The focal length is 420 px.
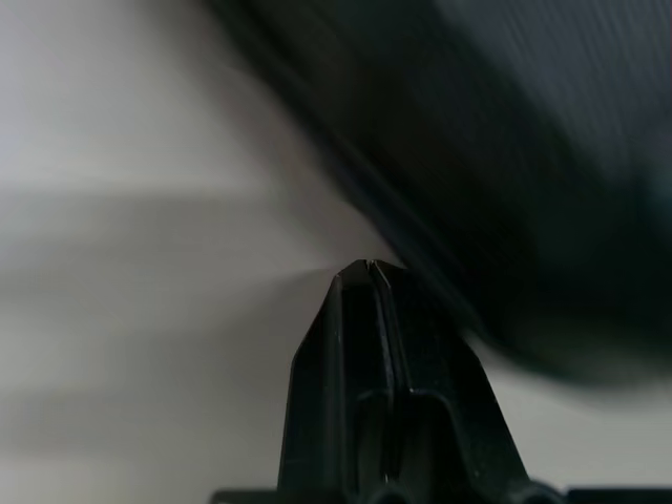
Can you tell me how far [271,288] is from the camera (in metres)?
0.097

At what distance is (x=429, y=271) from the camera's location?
81mm

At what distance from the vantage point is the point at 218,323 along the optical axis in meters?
0.095

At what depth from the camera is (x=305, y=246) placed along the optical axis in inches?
3.82

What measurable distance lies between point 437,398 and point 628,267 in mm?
52

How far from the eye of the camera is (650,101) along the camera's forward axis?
0.244 feet

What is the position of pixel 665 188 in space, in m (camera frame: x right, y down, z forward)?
(0.062, -0.012, 0.077)

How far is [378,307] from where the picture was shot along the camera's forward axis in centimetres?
7.2

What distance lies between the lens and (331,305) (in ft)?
0.246

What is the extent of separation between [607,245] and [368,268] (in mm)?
48

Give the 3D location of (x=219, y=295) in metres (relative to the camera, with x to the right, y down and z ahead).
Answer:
(-0.026, 0.010, 0.095)

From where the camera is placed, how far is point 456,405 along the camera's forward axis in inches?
2.30

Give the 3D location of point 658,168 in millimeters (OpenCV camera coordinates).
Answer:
(61, -16, 77)

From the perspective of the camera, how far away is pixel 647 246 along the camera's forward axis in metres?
0.080

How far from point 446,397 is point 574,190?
5.1 cm

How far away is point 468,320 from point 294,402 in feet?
0.121
